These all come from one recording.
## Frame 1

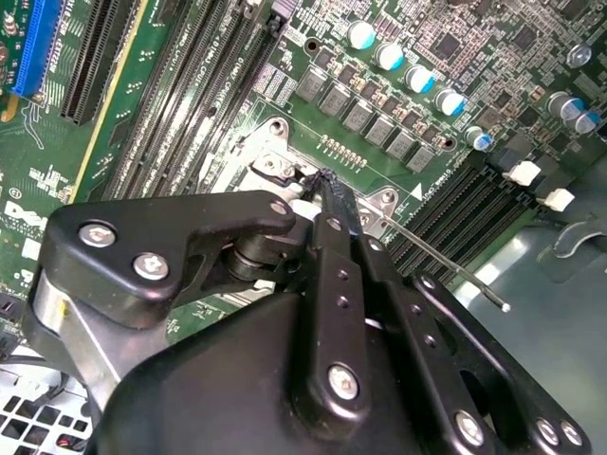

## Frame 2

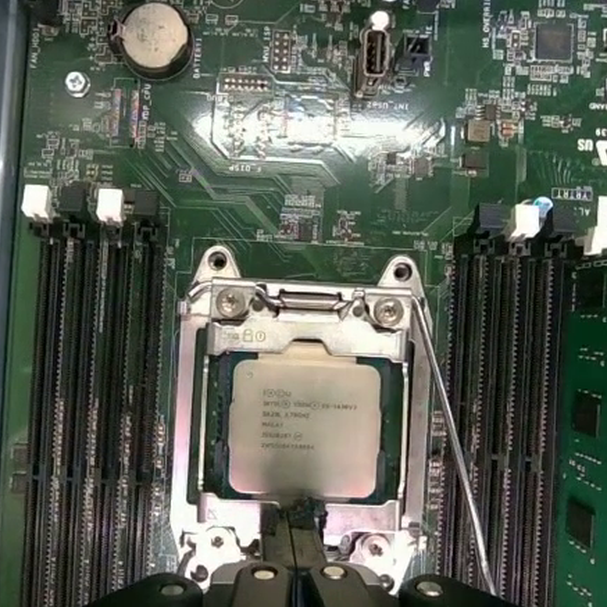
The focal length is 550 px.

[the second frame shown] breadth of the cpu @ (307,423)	45 mm
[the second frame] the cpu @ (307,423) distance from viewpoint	159 mm
